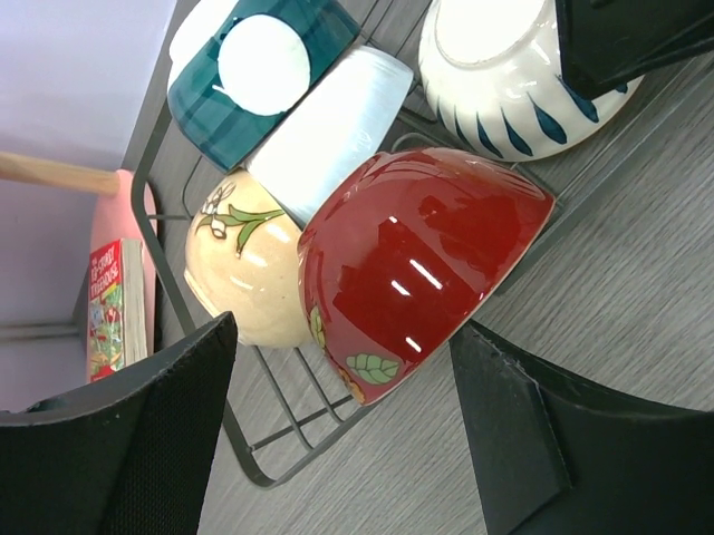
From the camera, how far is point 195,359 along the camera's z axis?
10.6 centimetres

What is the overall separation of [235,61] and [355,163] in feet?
0.233

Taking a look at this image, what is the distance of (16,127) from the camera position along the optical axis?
53.5 centimetres

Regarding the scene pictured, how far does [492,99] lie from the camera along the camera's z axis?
7.33 inches

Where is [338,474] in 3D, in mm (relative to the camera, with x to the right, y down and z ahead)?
(-15, 158, 338)

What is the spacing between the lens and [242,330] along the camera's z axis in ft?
0.725

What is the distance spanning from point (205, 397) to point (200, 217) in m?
0.146

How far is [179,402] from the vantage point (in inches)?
3.77

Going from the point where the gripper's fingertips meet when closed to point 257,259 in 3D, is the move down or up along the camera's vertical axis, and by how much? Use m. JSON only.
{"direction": "up", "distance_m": 0.023}

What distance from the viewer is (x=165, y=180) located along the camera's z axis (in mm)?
541

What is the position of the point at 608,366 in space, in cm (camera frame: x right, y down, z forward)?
(12.7, 4.9, 21.9)

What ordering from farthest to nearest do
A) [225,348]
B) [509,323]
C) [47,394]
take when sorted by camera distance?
[47,394], [509,323], [225,348]

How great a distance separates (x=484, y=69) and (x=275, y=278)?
13.1 cm

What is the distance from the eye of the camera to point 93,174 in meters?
0.544

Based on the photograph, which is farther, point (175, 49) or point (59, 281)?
point (59, 281)

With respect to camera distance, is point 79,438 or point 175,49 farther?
point 175,49

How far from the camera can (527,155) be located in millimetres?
201

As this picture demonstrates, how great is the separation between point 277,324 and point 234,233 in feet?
0.165

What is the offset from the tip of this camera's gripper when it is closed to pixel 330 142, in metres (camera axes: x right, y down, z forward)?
(-0.009, -0.076, 0.049)

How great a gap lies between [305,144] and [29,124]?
1.726 ft

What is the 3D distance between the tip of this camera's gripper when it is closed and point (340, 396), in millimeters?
205

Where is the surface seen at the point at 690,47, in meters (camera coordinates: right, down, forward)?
(0.082, -0.055, 0.107)

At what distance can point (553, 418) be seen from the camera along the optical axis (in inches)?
3.07

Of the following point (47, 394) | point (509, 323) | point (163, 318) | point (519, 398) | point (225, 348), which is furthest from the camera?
point (47, 394)

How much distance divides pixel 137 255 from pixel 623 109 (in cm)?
48.4

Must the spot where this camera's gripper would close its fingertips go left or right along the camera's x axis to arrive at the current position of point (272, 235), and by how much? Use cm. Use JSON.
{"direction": "left", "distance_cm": 3.8}

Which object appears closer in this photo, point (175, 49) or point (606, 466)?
point (606, 466)
